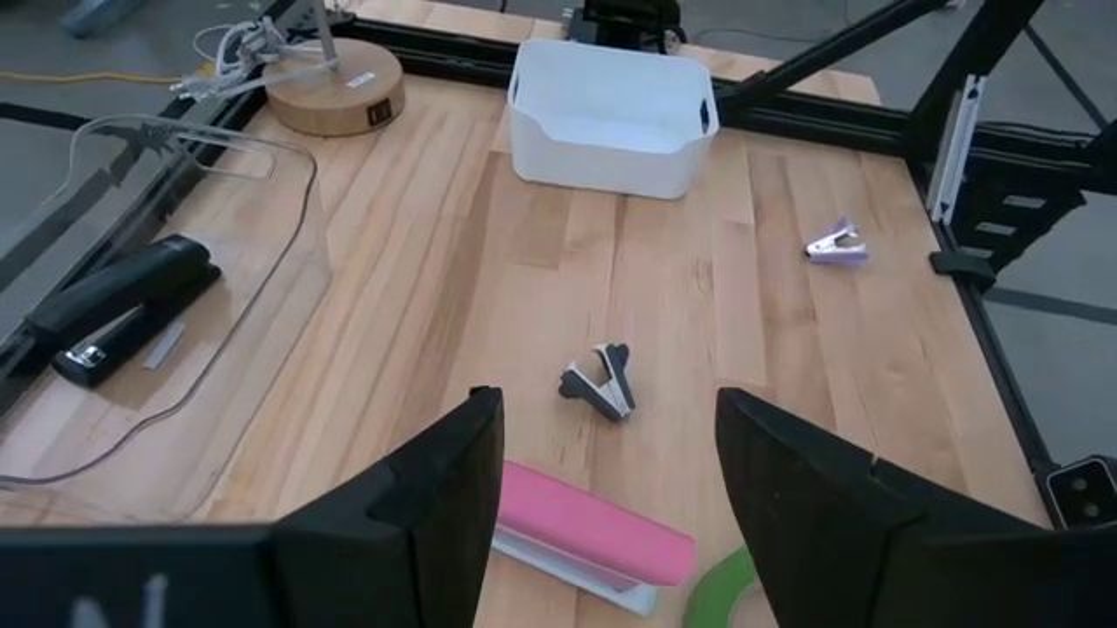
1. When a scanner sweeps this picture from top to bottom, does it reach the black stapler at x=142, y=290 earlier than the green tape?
yes
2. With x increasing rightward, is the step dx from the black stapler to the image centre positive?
yes
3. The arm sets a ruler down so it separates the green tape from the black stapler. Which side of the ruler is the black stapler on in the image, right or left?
left
